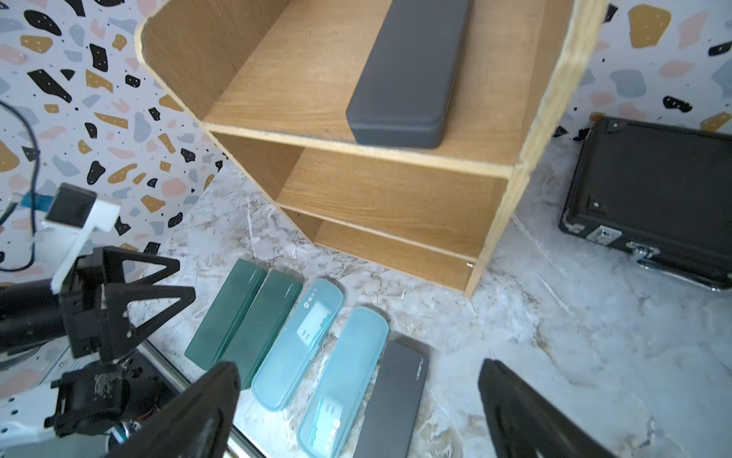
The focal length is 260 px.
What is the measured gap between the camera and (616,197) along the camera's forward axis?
0.387 m

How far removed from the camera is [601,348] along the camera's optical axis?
0.364 meters

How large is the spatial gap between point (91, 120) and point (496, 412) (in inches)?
31.62

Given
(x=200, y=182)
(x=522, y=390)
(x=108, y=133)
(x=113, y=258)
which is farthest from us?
(x=200, y=182)

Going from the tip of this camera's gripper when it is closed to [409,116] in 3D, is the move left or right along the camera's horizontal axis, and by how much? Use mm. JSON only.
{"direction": "right", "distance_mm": 31}

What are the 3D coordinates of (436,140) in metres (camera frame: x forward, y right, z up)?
(0.176, 0.052, 0.056)

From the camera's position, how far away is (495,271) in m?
0.443

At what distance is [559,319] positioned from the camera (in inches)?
15.40

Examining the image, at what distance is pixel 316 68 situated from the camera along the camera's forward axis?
26.3cm

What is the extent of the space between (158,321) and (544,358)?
0.505 meters

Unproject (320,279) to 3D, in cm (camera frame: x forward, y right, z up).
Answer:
(50.2, -7.9, -9.3)

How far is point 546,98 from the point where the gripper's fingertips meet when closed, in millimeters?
141

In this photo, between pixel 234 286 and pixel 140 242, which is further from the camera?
pixel 140 242

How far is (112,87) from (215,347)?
55.7cm

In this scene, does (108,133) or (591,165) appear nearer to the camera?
(591,165)

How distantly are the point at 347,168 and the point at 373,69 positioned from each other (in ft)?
0.675

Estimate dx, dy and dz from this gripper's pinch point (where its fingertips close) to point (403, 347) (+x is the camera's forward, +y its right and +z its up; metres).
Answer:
(0.311, 0.067, -0.125)

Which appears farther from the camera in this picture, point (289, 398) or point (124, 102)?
point (124, 102)

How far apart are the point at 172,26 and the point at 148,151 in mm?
541

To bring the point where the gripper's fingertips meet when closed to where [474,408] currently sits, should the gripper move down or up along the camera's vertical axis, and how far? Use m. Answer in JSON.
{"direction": "down", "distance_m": 0.193}

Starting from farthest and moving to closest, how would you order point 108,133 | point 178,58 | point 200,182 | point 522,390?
point 200,182
point 108,133
point 178,58
point 522,390

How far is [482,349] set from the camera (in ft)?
1.311

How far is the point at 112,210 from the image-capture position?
258mm

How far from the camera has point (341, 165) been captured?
0.406 m

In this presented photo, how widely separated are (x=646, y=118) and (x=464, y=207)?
0.416 m

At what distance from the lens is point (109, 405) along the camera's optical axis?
393 millimetres

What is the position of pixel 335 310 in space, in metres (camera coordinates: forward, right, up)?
(0.468, -0.046, -0.139)
